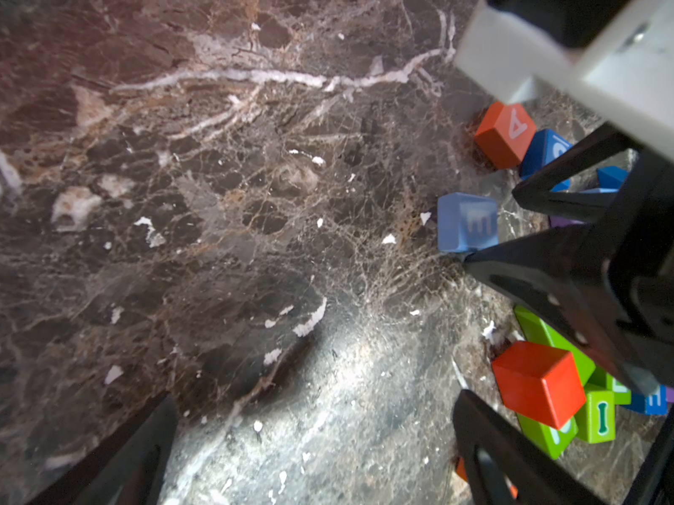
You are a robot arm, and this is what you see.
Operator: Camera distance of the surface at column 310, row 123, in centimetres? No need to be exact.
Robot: Approx. 14 centimetres.
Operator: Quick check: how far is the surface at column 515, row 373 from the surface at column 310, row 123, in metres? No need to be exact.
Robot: Approx. 0.17 metres.
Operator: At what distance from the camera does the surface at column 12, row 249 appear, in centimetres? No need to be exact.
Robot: Approx. 9 centimetres.
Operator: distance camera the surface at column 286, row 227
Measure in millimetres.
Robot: Approx. 129 millimetres.
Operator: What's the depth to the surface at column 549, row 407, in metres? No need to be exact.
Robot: Approx. 0.16 metres.
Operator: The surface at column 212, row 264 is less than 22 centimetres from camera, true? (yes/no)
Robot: Yes.
